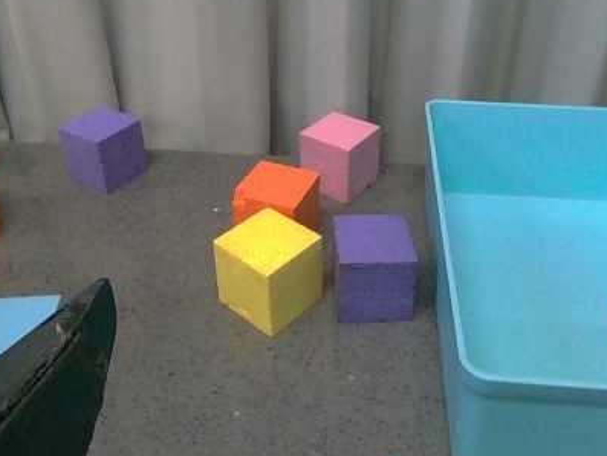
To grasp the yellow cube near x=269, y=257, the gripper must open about 4 inches.
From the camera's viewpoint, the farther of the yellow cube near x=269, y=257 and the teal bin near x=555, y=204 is the teal bin.
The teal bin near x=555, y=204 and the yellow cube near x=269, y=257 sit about 13 inches from each other.
